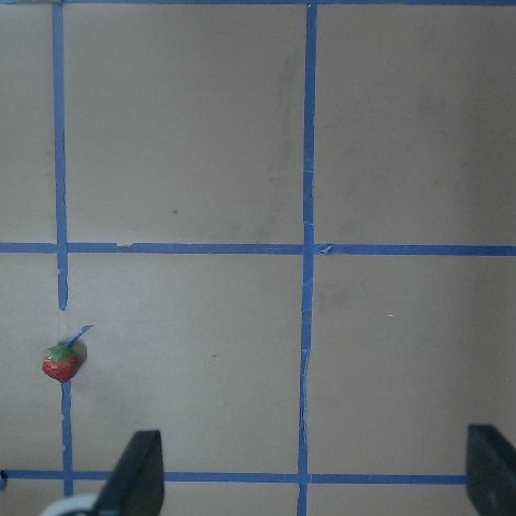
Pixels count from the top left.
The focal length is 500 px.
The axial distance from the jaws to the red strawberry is 31 cm.
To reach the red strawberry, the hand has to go left.
